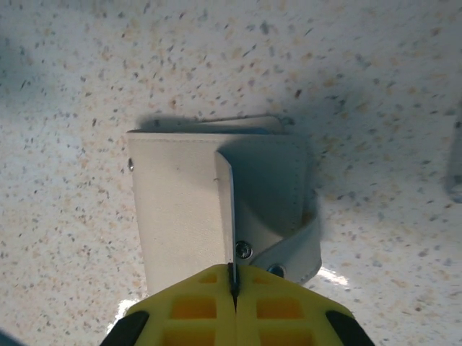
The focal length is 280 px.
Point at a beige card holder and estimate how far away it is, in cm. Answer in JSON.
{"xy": [175, 189], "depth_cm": 13.1}
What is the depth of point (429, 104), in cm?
10.5
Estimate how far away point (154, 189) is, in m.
0.135
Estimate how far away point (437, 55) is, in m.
0.100
